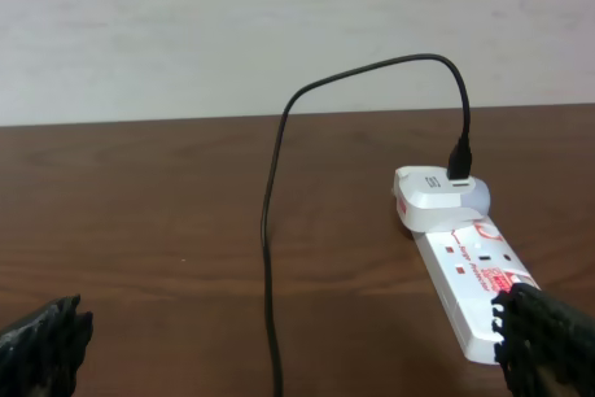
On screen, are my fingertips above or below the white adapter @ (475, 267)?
Below.

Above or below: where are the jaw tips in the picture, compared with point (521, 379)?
Above.

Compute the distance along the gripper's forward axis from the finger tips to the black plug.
24.4 cm.

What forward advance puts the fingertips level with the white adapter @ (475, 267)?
17.6 cm.

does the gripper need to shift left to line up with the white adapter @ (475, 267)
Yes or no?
No.

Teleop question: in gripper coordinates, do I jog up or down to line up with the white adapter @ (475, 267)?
Down.

